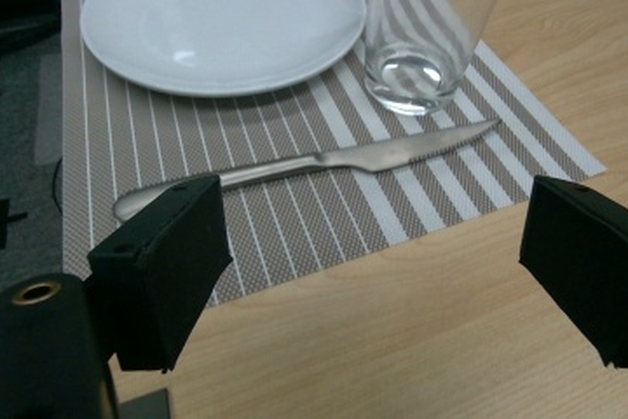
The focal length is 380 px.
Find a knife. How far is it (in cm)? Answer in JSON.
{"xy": [374, 157], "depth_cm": 22.2}
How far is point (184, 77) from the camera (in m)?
0.249
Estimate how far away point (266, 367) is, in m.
0.163
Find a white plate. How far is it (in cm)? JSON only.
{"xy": [210, 48], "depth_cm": 27.4}
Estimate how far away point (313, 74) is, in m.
0.243
